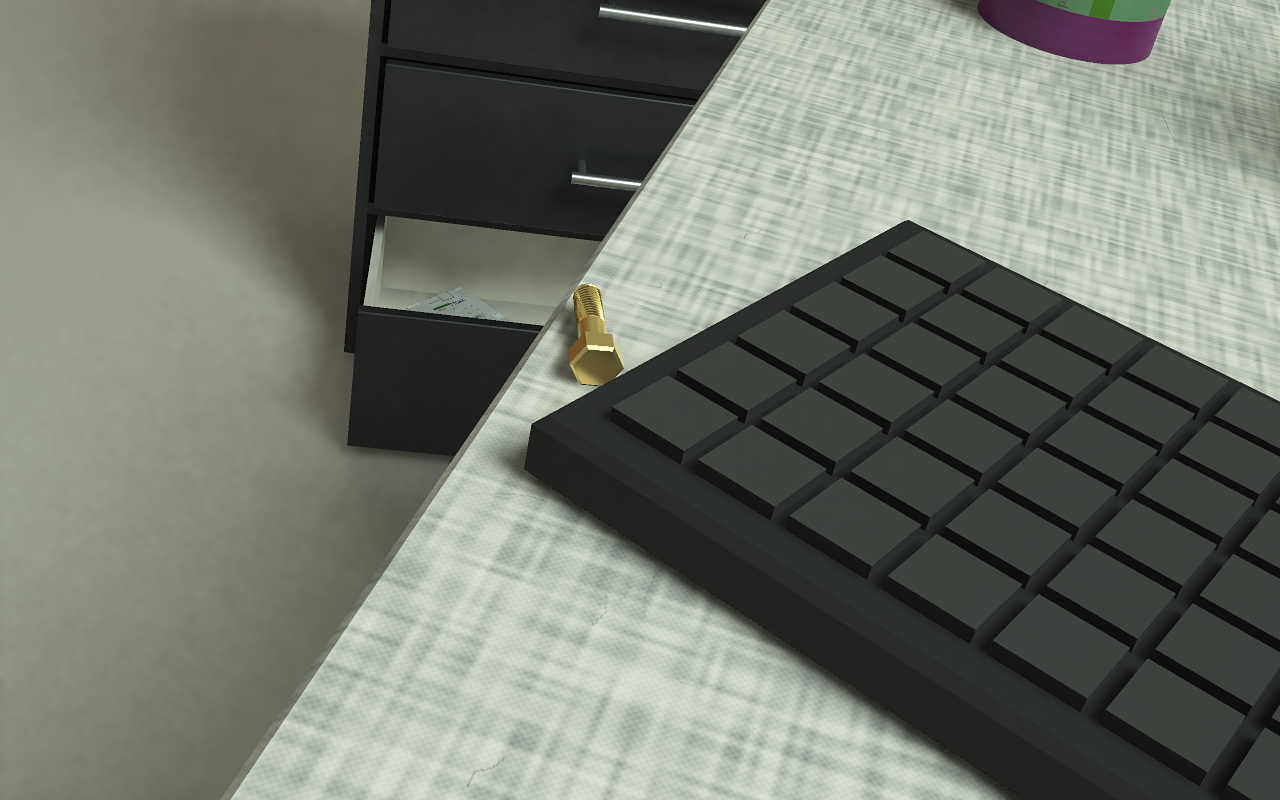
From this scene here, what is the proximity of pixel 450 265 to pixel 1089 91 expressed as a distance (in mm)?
1160

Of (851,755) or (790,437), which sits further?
(790,437)

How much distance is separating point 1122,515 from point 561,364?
0.11 metres

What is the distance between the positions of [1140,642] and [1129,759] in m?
0.03

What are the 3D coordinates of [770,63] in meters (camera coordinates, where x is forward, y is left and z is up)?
(0.459, -0.039, 0.100)

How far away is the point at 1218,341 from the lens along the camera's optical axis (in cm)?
36.3

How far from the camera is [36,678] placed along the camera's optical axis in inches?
43.84

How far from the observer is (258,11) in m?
2.18

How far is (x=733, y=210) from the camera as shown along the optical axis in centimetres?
37.5

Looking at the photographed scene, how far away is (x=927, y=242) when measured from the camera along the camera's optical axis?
341 millimetres

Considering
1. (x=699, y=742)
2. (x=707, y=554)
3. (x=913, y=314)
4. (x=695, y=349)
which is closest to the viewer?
(x=699, y=742)

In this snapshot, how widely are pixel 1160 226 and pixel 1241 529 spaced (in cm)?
15.6

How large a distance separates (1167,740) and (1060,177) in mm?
236

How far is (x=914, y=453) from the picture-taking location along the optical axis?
0.890ft

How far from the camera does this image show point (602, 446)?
10.32 inches

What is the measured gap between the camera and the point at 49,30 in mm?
2008

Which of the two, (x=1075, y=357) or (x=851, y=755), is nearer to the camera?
(x=851, y=755)

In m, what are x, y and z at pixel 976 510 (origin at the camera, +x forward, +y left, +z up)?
(0.260, -0.057, -0.019)

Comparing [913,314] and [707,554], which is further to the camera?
[913,314]

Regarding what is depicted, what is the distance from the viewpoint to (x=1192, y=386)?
1.011 ft

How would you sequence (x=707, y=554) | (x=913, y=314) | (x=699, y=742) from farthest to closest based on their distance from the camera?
(x=913, y=314), (x=707, y=554), (x=699, y=742)

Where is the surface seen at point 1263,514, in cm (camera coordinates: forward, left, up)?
(28.0, -11.3, -2.1)

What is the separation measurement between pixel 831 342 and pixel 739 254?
6.5 centimetres
